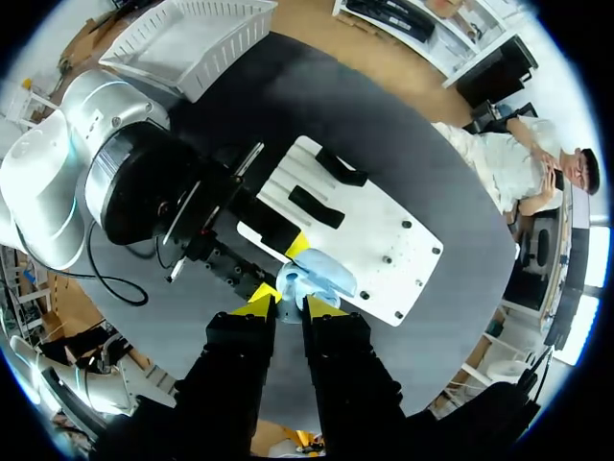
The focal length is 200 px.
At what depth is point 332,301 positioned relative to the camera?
135 millimetres

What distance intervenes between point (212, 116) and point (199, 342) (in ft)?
1.167

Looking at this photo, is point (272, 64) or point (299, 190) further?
point (272, 64)

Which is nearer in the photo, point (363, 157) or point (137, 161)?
point (137, 161)

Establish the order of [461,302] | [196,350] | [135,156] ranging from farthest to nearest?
[461,302] → [196,350] → [135,156]

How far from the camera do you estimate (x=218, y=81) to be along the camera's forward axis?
0.850 feet

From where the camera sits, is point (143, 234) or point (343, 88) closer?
point (143, 234)

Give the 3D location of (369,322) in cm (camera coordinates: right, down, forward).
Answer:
(11.7, 15.5, 28.0)

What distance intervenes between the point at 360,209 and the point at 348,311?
0.150 metres

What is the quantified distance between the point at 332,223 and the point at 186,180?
167 millimetres

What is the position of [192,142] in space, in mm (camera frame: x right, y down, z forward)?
(-155, -122, 258)

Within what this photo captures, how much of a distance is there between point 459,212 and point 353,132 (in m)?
0.251

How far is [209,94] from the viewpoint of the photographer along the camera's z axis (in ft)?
0.848

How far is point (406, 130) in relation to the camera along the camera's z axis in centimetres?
28.3

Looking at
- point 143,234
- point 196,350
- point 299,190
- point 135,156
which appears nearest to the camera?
point 135,156

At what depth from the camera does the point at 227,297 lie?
264mm

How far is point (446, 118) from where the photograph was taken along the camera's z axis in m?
1.088

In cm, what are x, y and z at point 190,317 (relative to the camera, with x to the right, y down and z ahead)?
(-16.3, 14.4, 25.9)

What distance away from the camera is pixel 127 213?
0.238 feet

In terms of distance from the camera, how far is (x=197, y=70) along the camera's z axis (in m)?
0.198

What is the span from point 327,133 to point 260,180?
11.9 centimetres

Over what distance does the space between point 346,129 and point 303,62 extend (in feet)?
0.491

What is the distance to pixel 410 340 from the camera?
0.944ft
